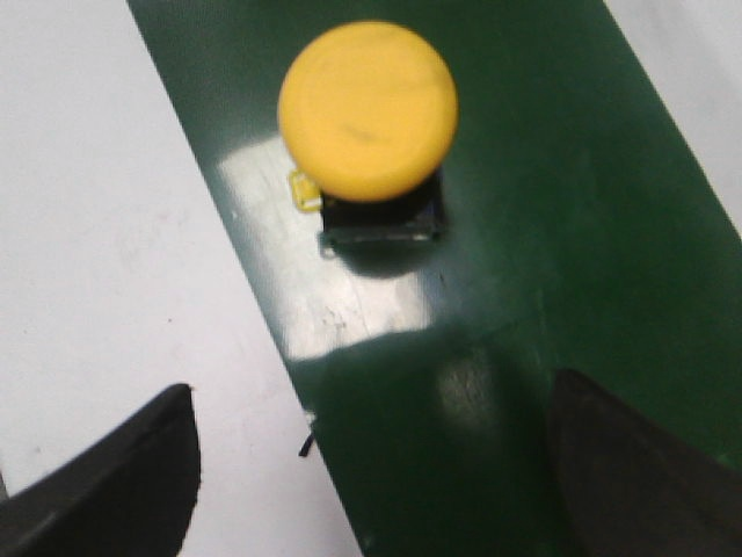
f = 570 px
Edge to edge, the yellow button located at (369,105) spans four centimetres.
